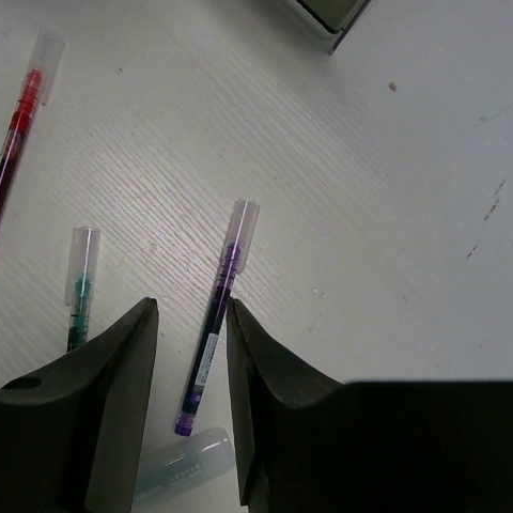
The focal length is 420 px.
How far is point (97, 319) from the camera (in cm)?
23.6
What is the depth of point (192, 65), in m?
0.267
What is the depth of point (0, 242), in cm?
23.2
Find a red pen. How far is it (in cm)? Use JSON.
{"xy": [48, 50], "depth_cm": 25.0}
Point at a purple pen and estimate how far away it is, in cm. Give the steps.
Pixel: (245, 214)
Endpoints: (186, 435), (249, 201)
Size in the image = √((249 − 186)² + (435 − 201)²) = 242 px
Real size ≈ 14.2 cm
Distance = focal length × real size / size in the image = 420 × 14.2 / 242 = 24.6 cm
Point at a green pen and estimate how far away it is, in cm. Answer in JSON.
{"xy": [86, 237], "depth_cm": 23.8}
